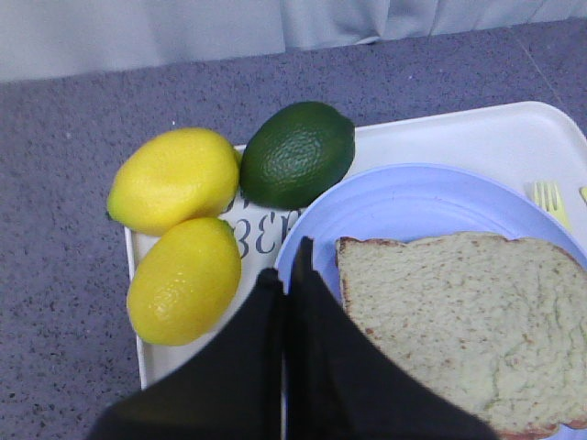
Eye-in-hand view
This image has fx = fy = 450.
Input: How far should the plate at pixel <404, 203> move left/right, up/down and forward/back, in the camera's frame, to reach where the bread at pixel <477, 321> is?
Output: 1.8cm right / 6.4cm down / 8.7cm back
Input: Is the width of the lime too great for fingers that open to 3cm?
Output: yes
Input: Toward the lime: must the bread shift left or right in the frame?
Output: left
